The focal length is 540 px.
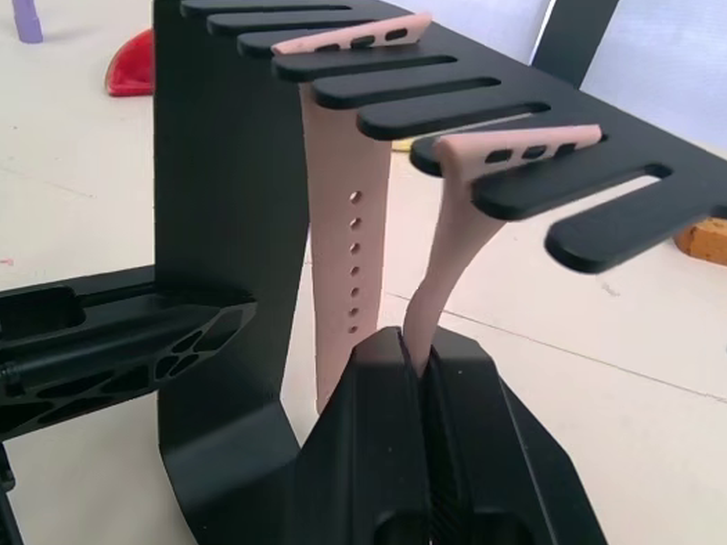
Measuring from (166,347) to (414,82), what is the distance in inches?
3.85

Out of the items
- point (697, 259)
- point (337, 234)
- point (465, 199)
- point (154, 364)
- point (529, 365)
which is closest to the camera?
point (465, 199)

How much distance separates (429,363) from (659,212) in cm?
3.5

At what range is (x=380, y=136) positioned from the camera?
0.07 m

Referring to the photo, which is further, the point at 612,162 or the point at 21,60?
the point at 21,60

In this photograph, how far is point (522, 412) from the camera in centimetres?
7.0

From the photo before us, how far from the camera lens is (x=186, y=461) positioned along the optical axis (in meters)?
0.20

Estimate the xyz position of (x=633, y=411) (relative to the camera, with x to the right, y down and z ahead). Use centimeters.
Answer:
(13.7, 7.1, 27.8)

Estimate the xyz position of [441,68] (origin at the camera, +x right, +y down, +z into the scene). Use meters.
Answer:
(0.012, -0.031, 0.084)

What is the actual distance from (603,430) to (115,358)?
22.8 cm

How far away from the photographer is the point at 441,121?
70 millimetres

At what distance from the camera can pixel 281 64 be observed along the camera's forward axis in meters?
0.08

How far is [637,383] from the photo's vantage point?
0.966ft

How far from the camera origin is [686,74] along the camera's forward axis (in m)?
0.71

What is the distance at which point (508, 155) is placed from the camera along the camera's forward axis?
2.52 inches

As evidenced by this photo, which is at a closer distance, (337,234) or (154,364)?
(337,234)

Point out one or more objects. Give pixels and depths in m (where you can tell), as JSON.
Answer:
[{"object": "stand", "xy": [220, 220]}, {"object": "strap", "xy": [441, 255], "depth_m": 0.072}]

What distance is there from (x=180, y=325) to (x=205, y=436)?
0.08 metres
